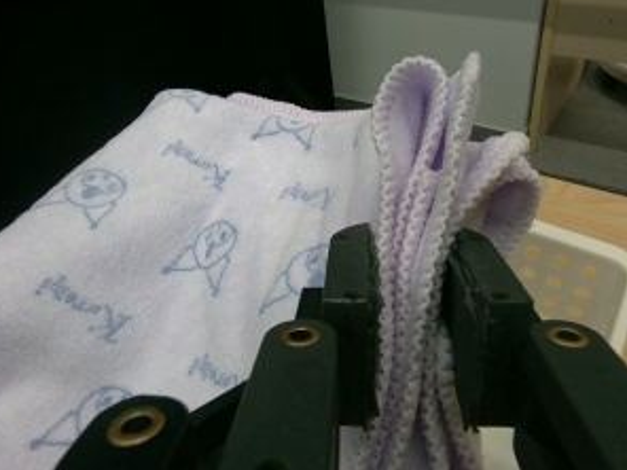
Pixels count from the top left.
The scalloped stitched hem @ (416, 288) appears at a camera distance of 8.8 centimeters.
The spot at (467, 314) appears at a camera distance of 7.6 centimeters.
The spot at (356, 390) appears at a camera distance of 7.6 centimeters.
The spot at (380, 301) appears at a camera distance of 8.6 centimeters.
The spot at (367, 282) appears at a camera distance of 7.9 centimeters.
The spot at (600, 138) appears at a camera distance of 135.7 centimeters.
